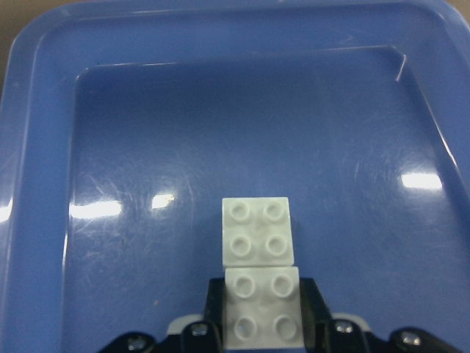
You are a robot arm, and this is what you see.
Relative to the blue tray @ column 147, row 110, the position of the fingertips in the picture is lower.
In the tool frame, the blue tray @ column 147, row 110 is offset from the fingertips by 65 millimetres left, 92 millimetres up and 55 millimetres forward.
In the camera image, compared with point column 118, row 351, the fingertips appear higher.
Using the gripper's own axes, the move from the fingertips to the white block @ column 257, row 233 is 2 millimetres left, 32 millimetres up and 2 millimetres back.
